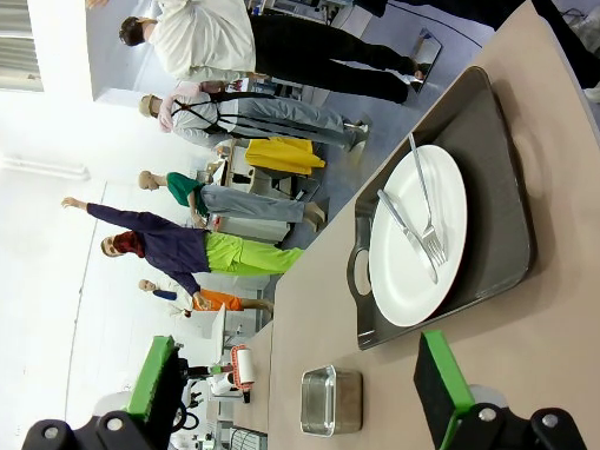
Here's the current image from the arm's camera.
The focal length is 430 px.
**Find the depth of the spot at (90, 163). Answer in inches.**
191in

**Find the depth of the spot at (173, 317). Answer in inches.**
194in

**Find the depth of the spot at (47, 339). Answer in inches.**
162in

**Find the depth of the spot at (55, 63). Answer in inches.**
127in

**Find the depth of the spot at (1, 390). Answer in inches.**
143in

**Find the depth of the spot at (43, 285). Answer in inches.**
171in

